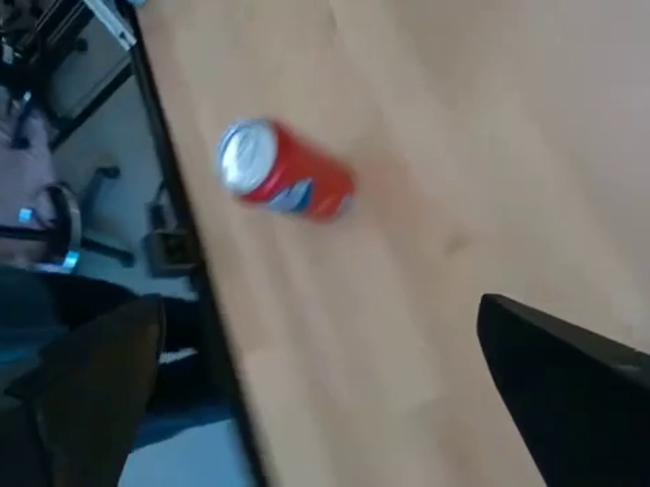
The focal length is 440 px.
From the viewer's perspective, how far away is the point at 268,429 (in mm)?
414

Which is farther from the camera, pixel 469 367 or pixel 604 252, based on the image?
pixel 469 367

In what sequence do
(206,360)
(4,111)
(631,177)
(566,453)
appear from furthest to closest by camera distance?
(4,111) > (206,360) > (631,177) > (566,453)

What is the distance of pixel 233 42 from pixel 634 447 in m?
0.511

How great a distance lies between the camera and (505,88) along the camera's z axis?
13.62 inches

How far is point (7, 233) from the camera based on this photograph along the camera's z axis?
1831 millimetres

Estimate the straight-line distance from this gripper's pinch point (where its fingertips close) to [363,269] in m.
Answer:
0.277

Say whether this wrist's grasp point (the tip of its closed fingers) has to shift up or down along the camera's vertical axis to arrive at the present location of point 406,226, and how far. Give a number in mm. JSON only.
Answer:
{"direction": "up", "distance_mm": 33}

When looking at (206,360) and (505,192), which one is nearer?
(505,192)

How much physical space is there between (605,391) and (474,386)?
281 millimetres

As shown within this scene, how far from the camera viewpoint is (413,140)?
0.376m

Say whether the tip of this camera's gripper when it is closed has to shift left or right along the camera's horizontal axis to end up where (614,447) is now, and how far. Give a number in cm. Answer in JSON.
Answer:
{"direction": "right", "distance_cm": 4.5}

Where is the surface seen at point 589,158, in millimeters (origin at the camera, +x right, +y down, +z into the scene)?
(180, -58, 316)

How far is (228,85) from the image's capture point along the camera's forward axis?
1.582 ft

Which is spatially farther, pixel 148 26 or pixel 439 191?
pixel 148 26

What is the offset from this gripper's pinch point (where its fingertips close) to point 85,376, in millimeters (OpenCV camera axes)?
(-40, 3, -40)

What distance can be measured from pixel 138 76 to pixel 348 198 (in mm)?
363

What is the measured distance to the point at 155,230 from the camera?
44.9 centimetres

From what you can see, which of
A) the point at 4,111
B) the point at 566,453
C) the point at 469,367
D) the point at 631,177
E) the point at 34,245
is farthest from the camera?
the point at 4,111

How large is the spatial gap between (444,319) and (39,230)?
2132 millimetres

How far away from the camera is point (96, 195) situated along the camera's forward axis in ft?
6.180

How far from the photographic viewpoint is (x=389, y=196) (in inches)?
14.98

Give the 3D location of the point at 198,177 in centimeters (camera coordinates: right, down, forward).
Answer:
(-14.5, -7.5, 49.0)

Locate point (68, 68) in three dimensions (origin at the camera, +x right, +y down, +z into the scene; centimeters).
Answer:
(-131.5, -90.1, 212.9)

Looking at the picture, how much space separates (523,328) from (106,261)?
1965 mm

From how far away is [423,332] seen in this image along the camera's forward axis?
356 mm

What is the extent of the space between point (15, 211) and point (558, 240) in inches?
96.23
